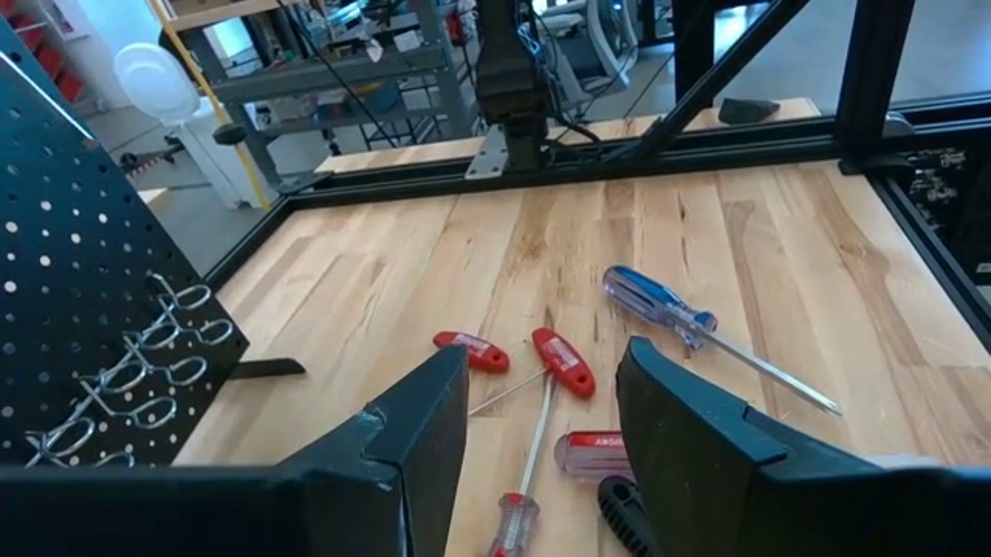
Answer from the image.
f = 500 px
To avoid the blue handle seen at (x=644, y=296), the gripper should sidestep left.
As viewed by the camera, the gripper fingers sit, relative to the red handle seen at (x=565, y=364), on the left.
